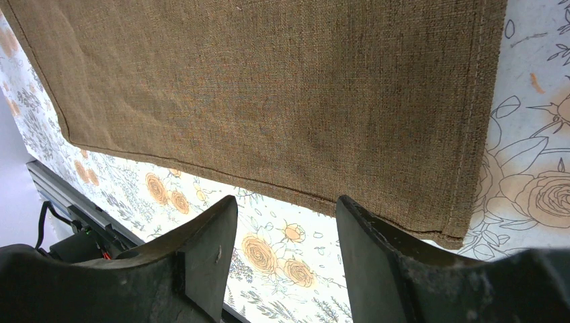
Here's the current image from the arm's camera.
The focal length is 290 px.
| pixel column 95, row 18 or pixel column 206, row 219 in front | pixel column 206, row 219 |
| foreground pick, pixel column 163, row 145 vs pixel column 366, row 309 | pixel column 366, row 309 |
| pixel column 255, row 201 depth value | 9.2 inches |
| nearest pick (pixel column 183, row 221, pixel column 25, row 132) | pixel column 183, row 221 |
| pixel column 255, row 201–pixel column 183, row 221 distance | 4.8 inches |
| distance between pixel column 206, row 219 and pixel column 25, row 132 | 25.9 inches |
